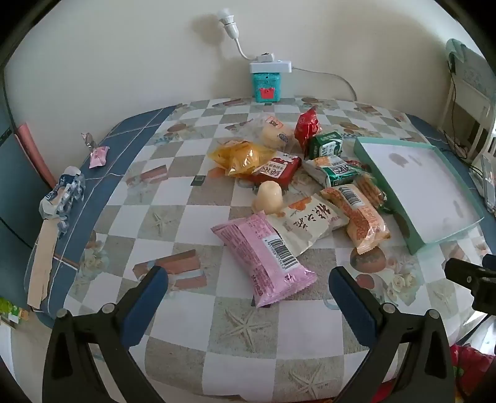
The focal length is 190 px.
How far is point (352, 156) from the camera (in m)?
0.310
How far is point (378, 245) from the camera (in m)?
0.200
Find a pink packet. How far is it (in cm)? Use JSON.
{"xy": [278, 276], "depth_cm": 16.3}
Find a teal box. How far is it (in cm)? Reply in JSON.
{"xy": [266, 83], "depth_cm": 43.5}
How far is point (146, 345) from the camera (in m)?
0.149
